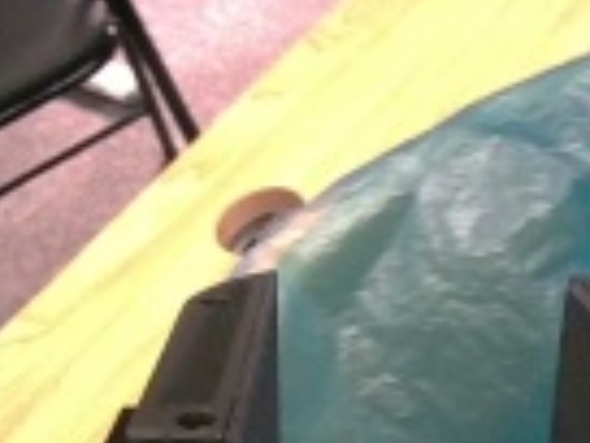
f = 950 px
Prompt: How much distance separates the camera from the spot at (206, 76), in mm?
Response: 1786 mm

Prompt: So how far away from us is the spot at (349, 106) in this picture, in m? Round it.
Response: 0.55 m

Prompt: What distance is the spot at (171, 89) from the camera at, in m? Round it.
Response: 1.19 m

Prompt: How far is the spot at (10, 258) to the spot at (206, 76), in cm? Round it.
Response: 50 cm

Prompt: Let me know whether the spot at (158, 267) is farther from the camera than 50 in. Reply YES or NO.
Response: NO

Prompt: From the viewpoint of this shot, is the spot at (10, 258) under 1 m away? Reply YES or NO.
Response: NO

